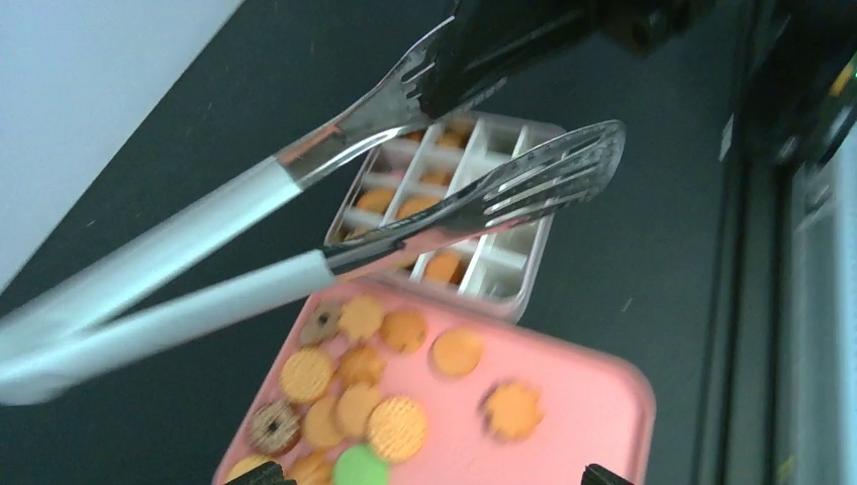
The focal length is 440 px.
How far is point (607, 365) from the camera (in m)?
0.35
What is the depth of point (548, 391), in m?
0.35
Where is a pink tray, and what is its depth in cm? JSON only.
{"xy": [593, 429], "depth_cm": 33.4}
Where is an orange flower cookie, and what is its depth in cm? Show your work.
Position in the image: (512, 411)
Opposite edges: (509, 382), (517, 438)
Apparent size = sqrt((517 - 509)^2 + (438 - 382)^2) = 57 px
Real size: about 4.1 cm
Distance from the camera = focal length * real size / apparent size = 440 * 4.1 / 57 = 31.6 cm
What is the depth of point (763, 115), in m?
0.43
